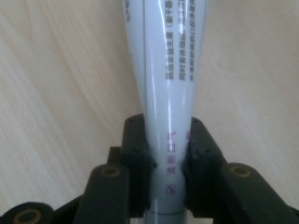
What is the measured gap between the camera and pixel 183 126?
83 millimetres

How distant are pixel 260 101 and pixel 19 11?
0.168 m

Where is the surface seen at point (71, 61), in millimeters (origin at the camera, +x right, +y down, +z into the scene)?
(-51, -33, 152)

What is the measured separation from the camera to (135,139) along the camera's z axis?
0.080 metres

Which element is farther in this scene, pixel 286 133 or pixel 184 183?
pixel 286 133

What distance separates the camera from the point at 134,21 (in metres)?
0.085

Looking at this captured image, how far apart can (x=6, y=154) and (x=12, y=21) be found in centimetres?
8.7

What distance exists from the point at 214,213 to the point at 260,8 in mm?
142

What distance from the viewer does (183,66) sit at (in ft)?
0.272

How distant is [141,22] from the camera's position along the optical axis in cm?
8.3

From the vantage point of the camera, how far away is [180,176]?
82 millimetres

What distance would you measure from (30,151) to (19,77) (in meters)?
0.049

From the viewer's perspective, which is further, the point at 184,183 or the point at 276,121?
the point at 276,121

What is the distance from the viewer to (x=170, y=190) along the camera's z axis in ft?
0.269

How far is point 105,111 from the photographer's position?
0.501 ft

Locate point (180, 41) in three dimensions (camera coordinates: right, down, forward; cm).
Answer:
(1.1, -2.4, 8.2)

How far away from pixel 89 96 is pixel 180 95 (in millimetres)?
85

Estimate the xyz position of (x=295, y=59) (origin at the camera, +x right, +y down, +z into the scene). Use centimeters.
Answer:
(9.6, -3.5, 16.1)

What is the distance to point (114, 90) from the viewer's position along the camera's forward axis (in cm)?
15.4

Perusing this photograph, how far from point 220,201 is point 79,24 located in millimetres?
134

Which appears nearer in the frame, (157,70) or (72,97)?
(157,70)
